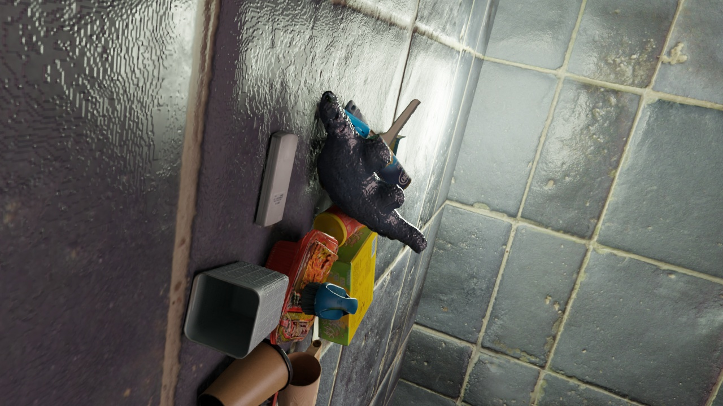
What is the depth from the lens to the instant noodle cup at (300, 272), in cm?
84.6
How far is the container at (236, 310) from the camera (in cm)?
67.1
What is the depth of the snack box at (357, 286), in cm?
105.0
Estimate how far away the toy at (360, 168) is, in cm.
89.3
